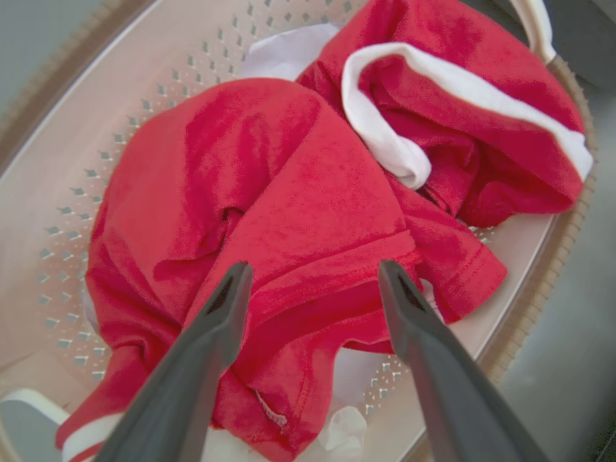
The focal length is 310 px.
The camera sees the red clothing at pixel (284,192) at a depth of 15 centimetres.
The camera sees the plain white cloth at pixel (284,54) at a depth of 23 centimetres.
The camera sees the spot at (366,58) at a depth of 15 centimetres.
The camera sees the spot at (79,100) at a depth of 16 centimetres.
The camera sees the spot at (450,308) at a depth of 15 centimetres.
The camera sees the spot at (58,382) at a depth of 14 centimetres.
